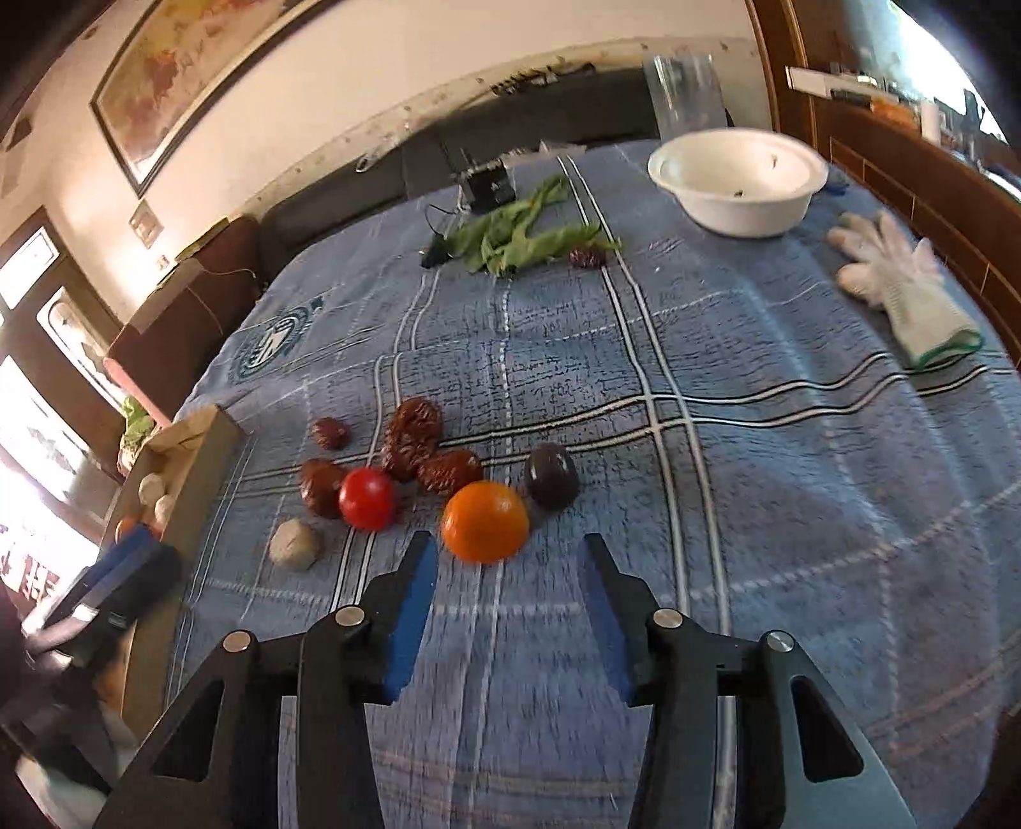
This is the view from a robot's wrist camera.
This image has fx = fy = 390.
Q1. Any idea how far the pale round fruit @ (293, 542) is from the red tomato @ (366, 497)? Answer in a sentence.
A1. Measured in 3D, the distance from the pale round fruit @ (293, 542) to the red tomato @ (366, 497) is 5.5cm.

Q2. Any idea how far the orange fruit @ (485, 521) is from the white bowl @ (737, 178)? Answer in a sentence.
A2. Measured in 3D, the distance from the orange fruit @ (485, 521) to the white bowl @ (737, 178) is 34.9cm.

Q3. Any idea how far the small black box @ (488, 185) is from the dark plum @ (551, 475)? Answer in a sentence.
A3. Measured in 3D, the distance from the small black box @ (488, 185) to the dark plum @ (551, 475) is 37.8cm.

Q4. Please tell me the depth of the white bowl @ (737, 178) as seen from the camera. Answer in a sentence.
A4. The camera sees the white bowl @ (737, 178) at a depth of 24.1cm.

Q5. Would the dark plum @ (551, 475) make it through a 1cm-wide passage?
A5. no

